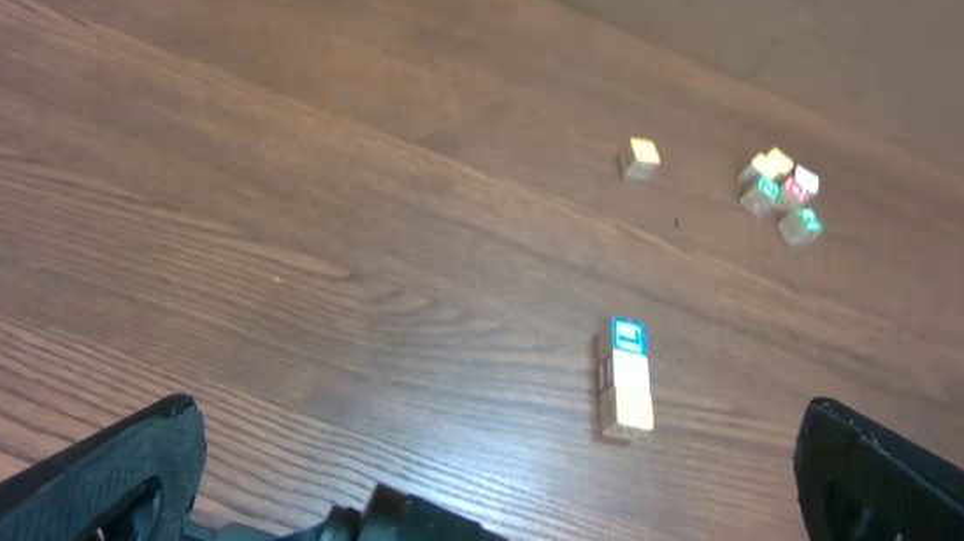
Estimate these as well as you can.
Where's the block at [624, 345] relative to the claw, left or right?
Right, no doubt.
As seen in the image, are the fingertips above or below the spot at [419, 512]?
In the image, the fingertips are above the spot at [419, 512].
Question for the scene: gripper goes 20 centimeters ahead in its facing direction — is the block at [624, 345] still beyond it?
Yes.
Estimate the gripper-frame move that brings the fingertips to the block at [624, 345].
The gripper should go 11.0 centimeters right, 22.8 centimeters down and 31.6 centimeters forward.
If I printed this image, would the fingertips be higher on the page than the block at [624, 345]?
No.
